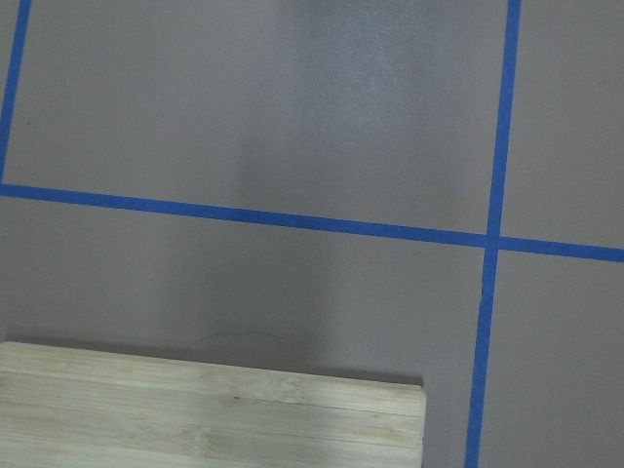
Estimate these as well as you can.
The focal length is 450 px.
the spot at pixel [264, 389] depth from viewpoint:
33 cm.
depth of the spot at pixel [593, 259]:
34 cm.
the spot at pixel [560, 187] distance from lens:
34 cm.
the spot at pixel [269, 110] depth (from camera):
36 cm.
estimated depth of the spot at pixel [7, 55]:
38 cm.
measured distance the spot at pixel [7, 55] to the spot at pixel [264, 389]:
35 cm.
the spot at pixel [601, 252] camera distance:
34 cm.
